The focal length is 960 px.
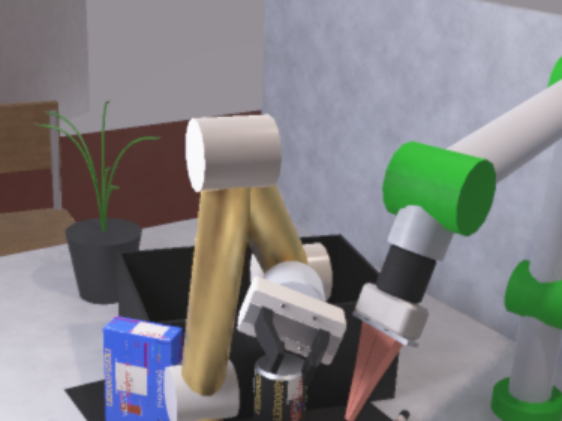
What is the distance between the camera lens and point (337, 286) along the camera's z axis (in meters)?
1.64

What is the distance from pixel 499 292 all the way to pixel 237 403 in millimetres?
668

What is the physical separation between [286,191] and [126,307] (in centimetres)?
76.4

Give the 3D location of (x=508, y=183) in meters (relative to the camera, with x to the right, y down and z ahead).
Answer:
(0.380, -0.045, 1.606)

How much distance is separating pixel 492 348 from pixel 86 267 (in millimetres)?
720

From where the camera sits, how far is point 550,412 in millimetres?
1378

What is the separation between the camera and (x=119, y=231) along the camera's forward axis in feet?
5.65

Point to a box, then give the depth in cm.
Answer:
(140, 385), 124.7 cm

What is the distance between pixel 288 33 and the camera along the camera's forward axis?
80.58 inches

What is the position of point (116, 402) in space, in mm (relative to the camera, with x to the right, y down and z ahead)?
(-221, 257, 1268)

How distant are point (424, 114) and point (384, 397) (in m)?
0.56

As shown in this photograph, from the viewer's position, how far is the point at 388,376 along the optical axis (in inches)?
56.46

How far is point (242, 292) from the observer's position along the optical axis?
1.60 metres

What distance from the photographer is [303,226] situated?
6.952ft

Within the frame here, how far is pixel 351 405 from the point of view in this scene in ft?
3.31
